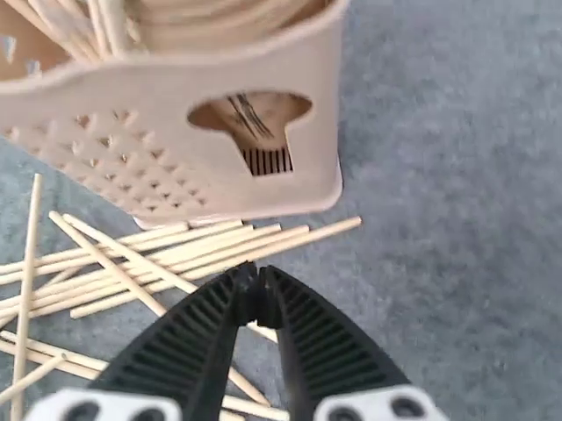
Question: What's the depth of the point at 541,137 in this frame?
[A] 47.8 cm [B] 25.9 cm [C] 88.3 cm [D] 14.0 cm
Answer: [B] 25.9 cm

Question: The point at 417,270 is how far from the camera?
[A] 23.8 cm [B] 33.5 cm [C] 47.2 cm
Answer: [A] 23.8 cm

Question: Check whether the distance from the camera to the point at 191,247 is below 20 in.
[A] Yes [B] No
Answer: [A] Yes

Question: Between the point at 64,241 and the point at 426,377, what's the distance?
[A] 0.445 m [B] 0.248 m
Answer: [B] 0.248 m

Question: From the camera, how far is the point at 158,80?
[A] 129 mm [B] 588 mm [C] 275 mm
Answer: [A] 129 mm

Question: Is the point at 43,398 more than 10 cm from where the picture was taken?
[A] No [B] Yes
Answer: [B] Yes

